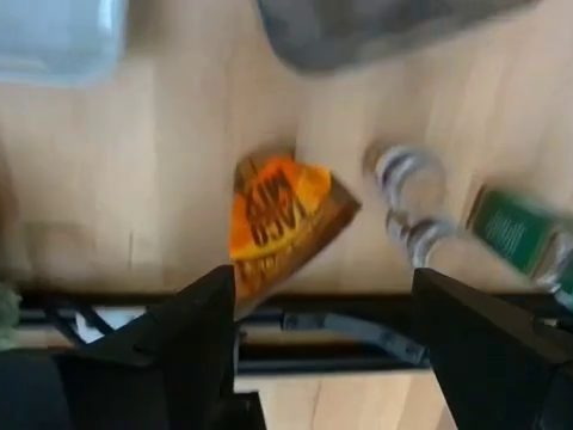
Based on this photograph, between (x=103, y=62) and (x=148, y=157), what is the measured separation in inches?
2.44

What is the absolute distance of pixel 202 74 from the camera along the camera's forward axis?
24.1cm

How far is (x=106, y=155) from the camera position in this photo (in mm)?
253

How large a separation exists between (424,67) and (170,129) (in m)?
0.173

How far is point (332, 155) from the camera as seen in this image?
0.274m

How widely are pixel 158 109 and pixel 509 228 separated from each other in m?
0.252

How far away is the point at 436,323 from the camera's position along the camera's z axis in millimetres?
90

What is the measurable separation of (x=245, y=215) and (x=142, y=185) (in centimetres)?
8.7

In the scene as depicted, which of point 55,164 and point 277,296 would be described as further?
point 277,296

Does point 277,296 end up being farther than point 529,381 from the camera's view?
Yes

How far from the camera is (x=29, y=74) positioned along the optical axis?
0.225m

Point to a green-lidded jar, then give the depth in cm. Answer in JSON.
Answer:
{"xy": [558, 244], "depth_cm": 23.1}

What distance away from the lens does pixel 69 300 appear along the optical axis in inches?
11.13

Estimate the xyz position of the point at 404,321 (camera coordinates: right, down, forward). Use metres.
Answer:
(0.091, 0.083, 0.301)

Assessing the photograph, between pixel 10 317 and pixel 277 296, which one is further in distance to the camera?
pixel 277 296

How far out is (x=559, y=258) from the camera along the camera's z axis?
22.8 centimetres

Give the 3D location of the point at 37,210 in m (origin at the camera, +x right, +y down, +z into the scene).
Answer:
(-0.171, -0.003, 0.261)

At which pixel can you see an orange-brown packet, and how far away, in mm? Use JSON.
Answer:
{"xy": [283, 215], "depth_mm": 204}

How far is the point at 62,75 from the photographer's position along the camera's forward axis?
229 mm
